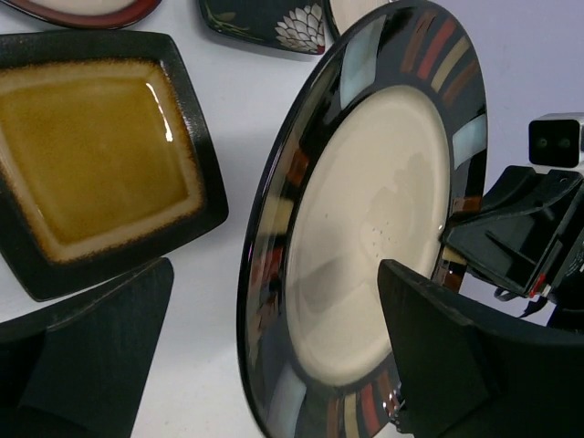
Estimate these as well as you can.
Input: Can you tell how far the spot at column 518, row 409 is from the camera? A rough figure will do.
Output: 6 centimeters
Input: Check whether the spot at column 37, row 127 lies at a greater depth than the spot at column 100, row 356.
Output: yes
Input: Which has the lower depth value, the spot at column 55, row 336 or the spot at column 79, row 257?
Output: the spot at column 55, row 336
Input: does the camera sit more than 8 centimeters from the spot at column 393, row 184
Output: yes
